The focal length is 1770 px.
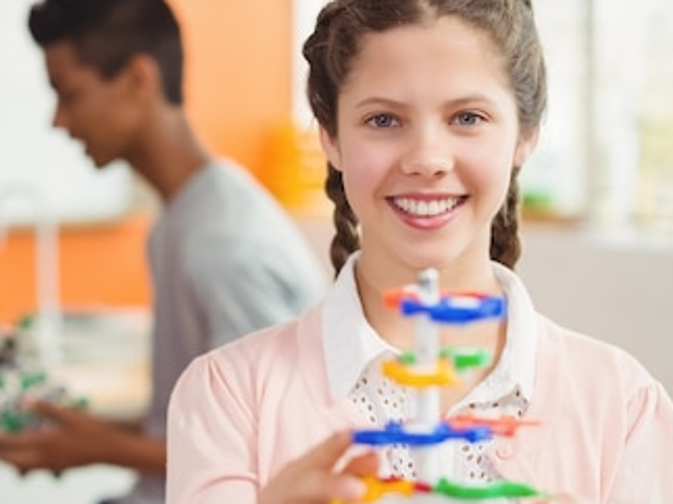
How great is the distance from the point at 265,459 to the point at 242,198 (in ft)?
3.84

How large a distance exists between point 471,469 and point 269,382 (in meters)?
0.19

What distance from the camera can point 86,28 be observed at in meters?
2.82

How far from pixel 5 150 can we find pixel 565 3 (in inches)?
79.1

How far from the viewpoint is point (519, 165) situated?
1.64 m

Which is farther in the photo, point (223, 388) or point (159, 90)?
point (159, 90)

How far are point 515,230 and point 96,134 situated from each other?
1231mm

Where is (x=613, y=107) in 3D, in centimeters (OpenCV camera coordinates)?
(92, -48, 601)

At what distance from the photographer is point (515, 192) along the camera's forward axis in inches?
69.0

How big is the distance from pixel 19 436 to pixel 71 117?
1.75 ft

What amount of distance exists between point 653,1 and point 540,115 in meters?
4.36

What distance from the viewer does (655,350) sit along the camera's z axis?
5.50 metres

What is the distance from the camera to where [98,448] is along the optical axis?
8.57 feet

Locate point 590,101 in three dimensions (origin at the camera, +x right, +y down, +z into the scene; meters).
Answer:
(0.85, -0.51, 6.03)

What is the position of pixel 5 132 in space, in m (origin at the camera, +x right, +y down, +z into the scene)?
(-1.17, -0.42, 6.21)

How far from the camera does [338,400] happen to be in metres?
1.55

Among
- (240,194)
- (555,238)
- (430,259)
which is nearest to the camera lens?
(430,259)

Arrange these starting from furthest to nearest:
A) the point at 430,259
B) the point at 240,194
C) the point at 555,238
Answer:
1. the point at 555,238
2. the point at 240,194
3. the point at 430,259

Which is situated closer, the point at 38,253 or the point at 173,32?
the point at 173,32

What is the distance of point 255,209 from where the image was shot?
2.66m

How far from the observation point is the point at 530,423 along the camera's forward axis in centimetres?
130

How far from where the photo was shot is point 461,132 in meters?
1.48

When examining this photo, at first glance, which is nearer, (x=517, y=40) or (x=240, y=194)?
(x=517, y=40)
